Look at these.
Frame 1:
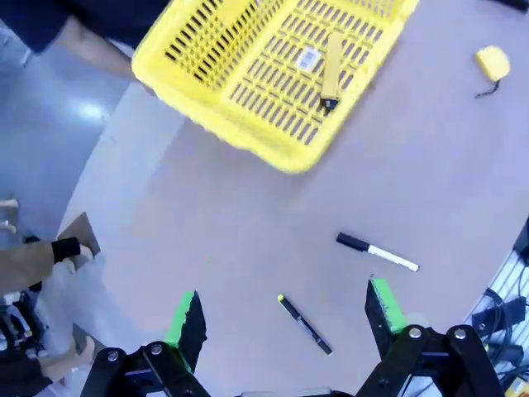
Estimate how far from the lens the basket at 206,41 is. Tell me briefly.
Approximately 15.0 in.
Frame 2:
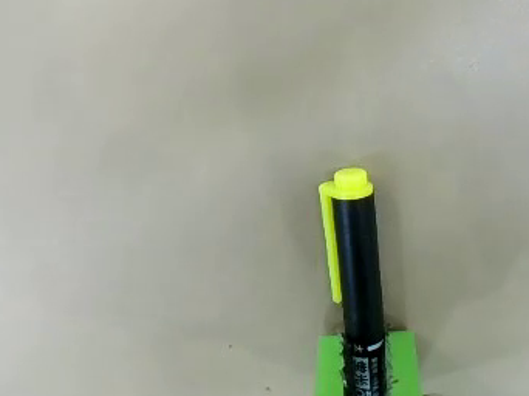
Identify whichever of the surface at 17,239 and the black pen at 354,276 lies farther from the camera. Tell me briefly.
Probably the surface at 17,239.
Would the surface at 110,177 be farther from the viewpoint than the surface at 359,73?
yes
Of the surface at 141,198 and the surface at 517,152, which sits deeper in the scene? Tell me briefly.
The surface at 141,198.
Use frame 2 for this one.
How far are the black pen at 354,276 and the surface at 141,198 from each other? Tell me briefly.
They're about 2.5 in apart.
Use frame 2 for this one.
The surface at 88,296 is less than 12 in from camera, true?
yes
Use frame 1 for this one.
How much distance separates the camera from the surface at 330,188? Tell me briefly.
17.7 in.
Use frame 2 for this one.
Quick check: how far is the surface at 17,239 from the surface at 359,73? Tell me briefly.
Approximately 4.7 in.
